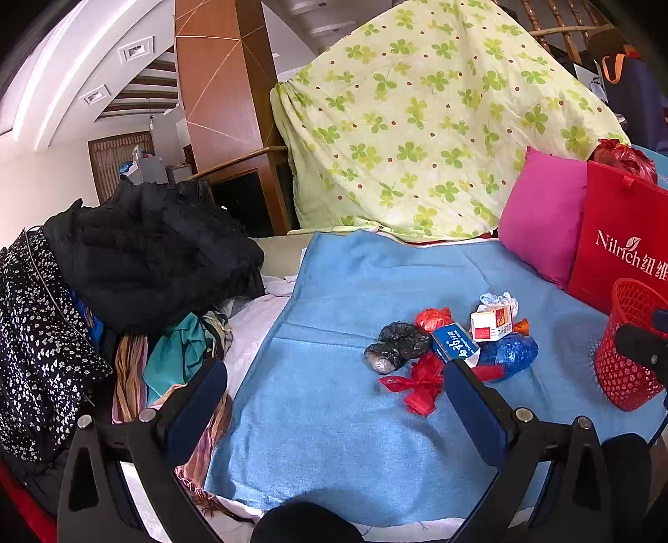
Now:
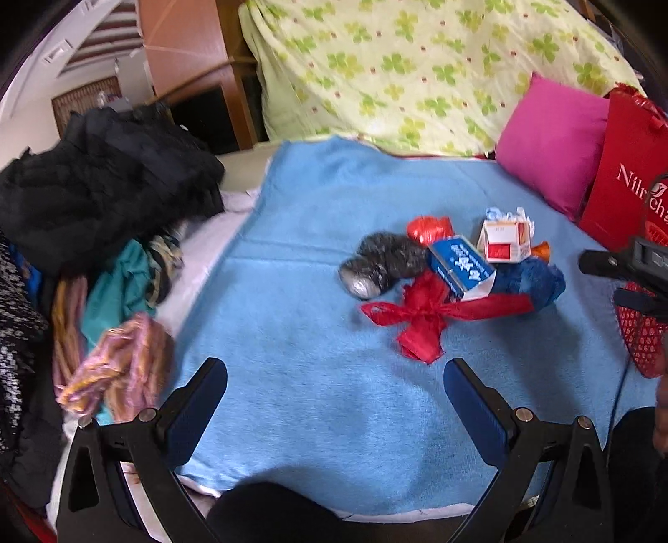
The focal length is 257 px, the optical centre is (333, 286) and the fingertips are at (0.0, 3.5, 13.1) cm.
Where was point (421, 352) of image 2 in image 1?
[421, 409]
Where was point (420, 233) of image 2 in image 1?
[425, 323]
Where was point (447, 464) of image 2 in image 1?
[439, 484]
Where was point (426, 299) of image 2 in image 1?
[426, 373]
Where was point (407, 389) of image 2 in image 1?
[411, 435]
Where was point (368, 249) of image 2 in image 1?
[386, 337]
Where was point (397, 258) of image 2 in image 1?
[407, 343]
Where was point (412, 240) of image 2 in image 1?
[419, 329]
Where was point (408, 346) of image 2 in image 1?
[412, 405]
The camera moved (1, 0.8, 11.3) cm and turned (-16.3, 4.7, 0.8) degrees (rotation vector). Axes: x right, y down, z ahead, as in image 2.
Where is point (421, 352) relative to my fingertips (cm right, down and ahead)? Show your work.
In image 1: (421, 409)
Lens distortion: too large to triangulate
Depth by eye ≈ 20.9 cm
Right of the camera ≈ 7.6 cm
Down from the camera ≈ 5.7 cm
From the fingertips = (right, down, depth) - fingertips = (7.6, 5.7, 20.9) - (0.0, 3.5, 13.1) = (7.6, 2.2, 7.8) cm
Between the fingers? no
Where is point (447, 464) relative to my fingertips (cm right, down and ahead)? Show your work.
In image 1: (439, 484)
Lens distortion: too large to triangulate
Depth by eye ≈ 16.3 cm
Right of the camera ≈ 9.6 cm
Down from the camera ≈ 15.0 cm
From the fingertips = (right, down, depth) - fingertips = (9.6, 15.0, 16.3) - (0.0, 3.5, 13.1) = (9.6, 11.5, 3.2) cm
Between the fingers? no
